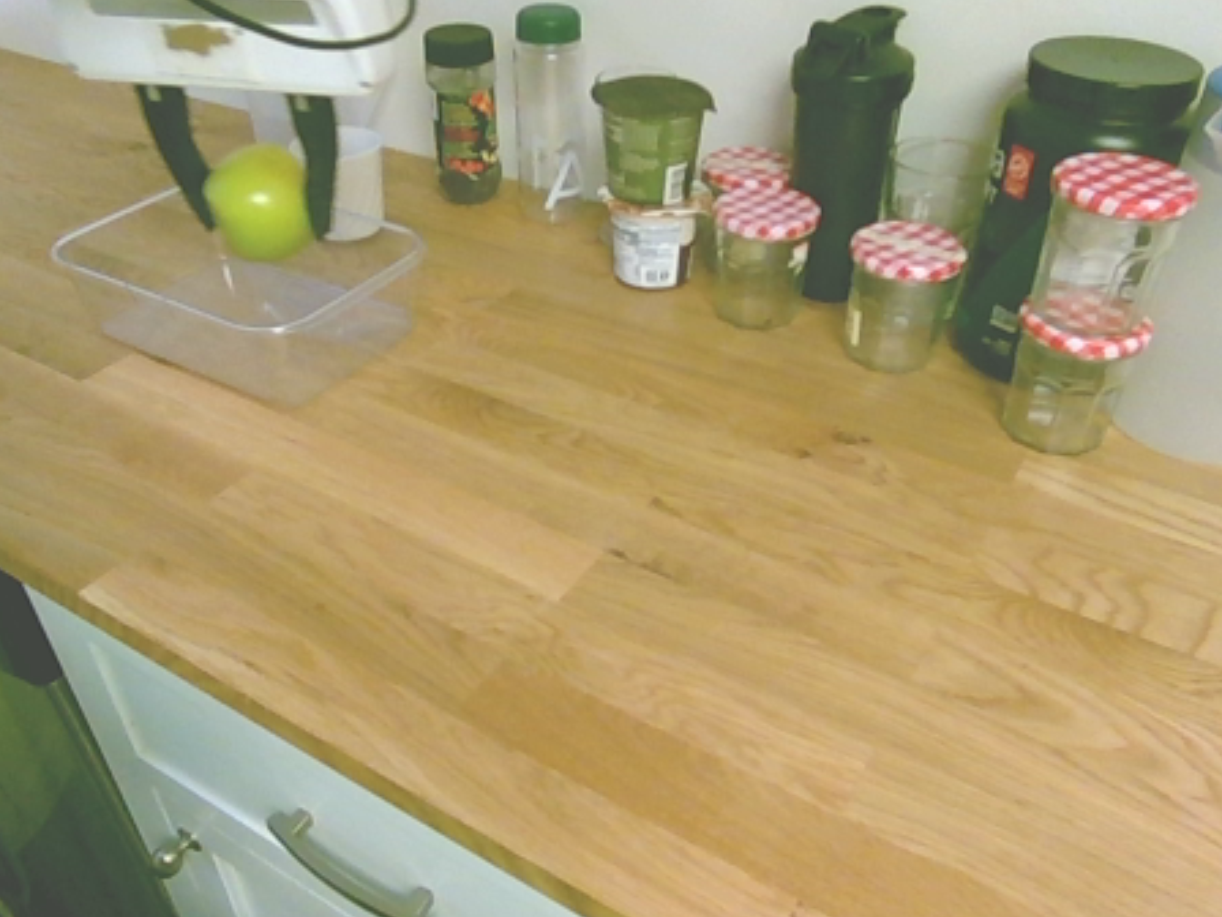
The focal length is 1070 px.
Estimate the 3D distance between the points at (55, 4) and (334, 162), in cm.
17.3
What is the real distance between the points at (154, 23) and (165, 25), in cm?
0.7
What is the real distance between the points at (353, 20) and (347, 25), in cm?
0.5
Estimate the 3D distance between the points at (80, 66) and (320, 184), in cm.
15.3
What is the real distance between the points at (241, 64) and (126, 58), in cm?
7.4
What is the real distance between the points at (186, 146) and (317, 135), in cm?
9.1
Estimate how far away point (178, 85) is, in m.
0.643
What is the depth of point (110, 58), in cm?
62.7
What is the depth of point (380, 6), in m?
0.592
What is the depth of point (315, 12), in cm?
58.3
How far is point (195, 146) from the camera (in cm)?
66.7
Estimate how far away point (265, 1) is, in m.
0.586
